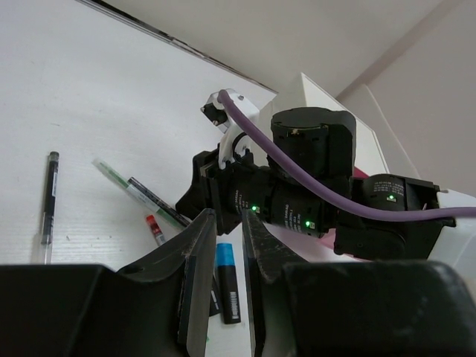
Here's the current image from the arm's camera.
lateral correction for the black pen located at column 45, row 251: left
fingertip approach offset of the black pen located at column 45, row 251: 0.044m
